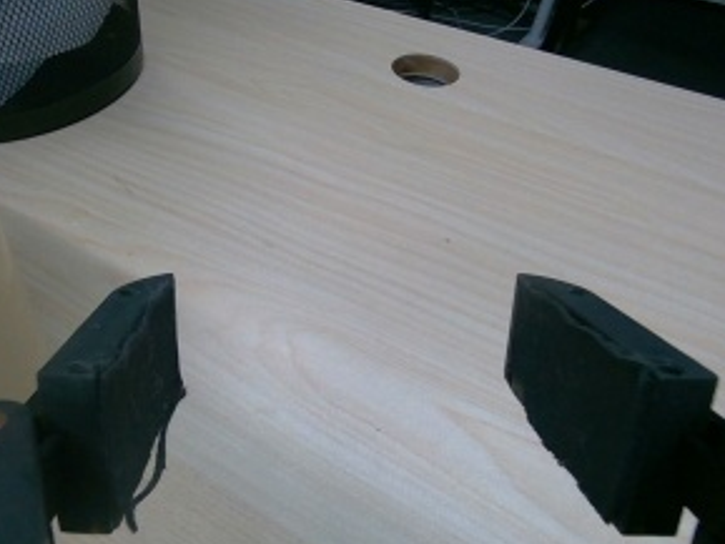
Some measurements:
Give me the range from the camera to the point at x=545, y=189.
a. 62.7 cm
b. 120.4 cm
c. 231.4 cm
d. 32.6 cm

d.

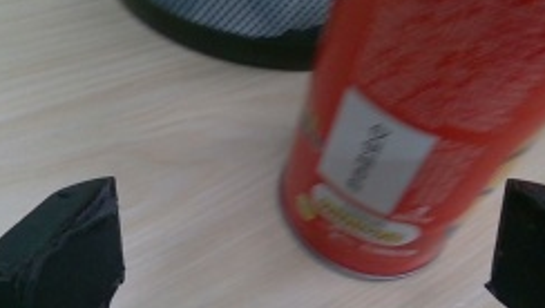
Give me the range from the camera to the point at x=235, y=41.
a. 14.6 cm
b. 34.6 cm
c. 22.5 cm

c.

